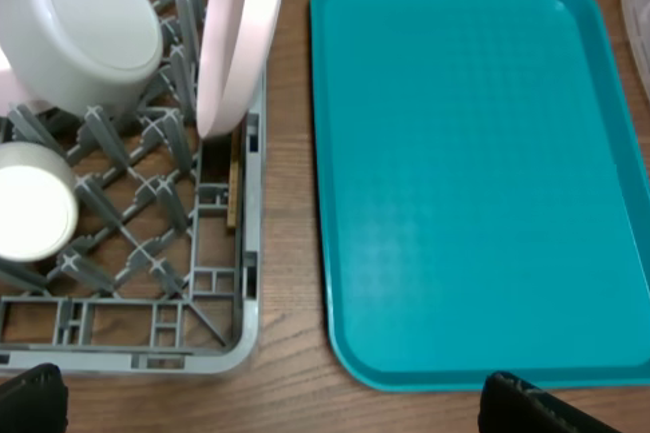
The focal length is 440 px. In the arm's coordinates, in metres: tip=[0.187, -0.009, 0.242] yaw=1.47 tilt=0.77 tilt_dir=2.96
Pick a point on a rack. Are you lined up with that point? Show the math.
Rack: pixel (114, 321)
Going straight down, the gripper lands at: (248, 378)
Offset right in the image ≈ -0.107 m
Offset up in the image ≈ 0.041 m
Image right, in the arm's axes = (cos(yaw), sin(yaw)) = (cos(1.47), sin(1.47)) = (0.101, 0.995)
Image up, in the arm's axes = (-sin(yaw), cos(yaw)) = (-0.995, 0.101)
Move = offset right * image right + offset up * image up = -0.107 * (0.101, 0.995) + 0.041 * (-0.995, 0.101) = (-0.052, -0.102) m
Goal = tip + move = (0.187, -0.009) + (-0.052, -0.102) = (0.135, -0.111) m
Distance to move = sqrt((-0.052)^2 + (-0.102)^2) = 0.114 m
Lined up (within 0.02 m)? 0.114 >= 0.02, so no
